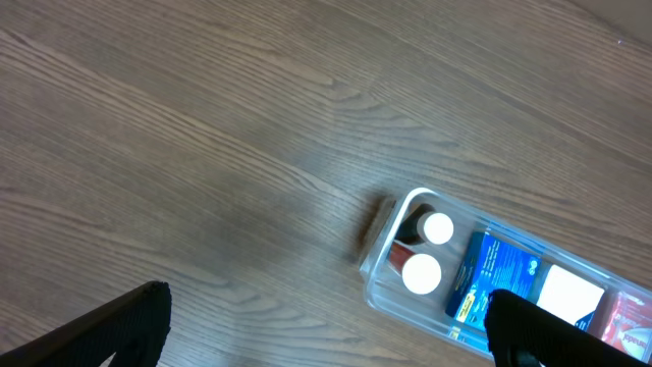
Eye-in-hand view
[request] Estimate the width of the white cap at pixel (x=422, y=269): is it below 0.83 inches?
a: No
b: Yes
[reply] a
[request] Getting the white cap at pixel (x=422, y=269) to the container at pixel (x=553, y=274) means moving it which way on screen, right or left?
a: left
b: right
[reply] b
